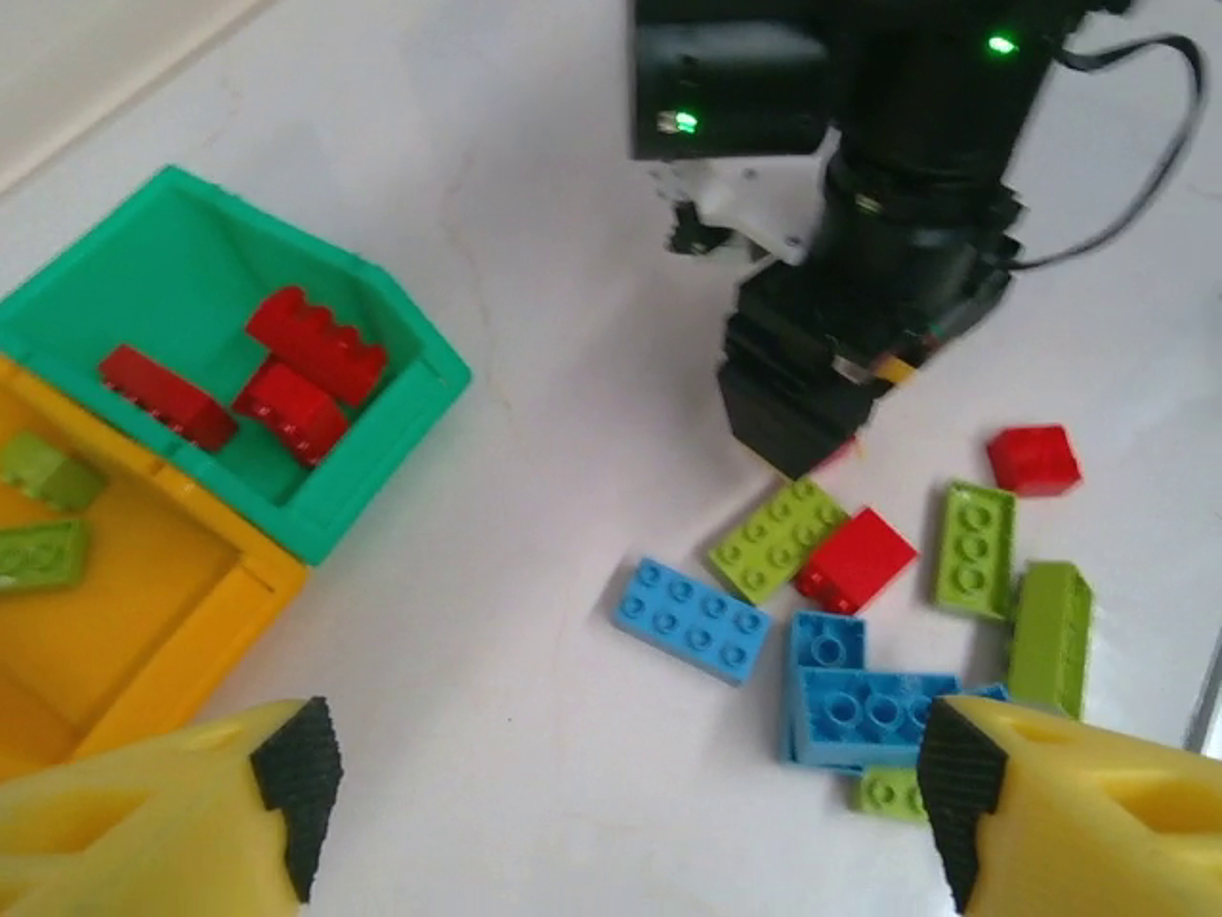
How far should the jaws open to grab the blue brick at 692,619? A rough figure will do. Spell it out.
Three centimetres
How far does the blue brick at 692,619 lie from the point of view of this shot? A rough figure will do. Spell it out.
Thirty-three centimetres
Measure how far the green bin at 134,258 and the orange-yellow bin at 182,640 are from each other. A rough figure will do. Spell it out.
Twenty centimetres
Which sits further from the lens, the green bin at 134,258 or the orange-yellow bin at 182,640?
The green bin
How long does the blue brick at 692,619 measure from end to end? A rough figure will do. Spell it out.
Seven centimetres
